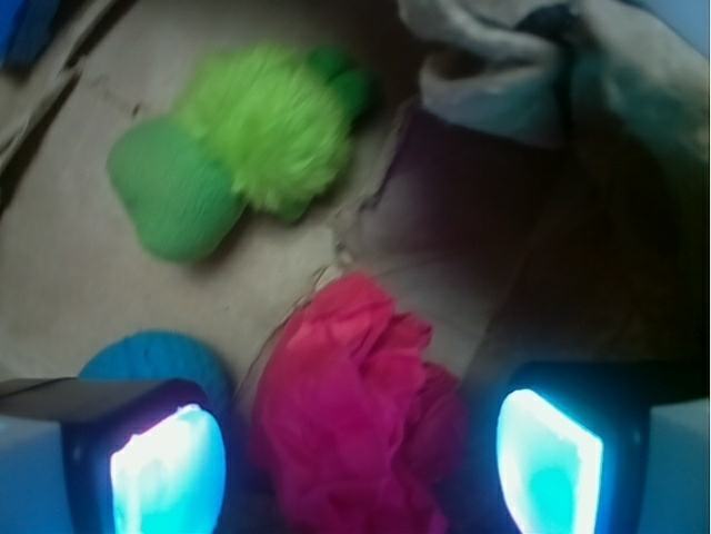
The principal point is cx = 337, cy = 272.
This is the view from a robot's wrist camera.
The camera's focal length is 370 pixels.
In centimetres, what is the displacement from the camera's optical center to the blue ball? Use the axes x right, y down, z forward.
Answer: [-4.6, 2.1, 9.0]
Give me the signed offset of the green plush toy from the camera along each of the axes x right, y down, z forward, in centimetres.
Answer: [-1.9, -3.2, 8.3]
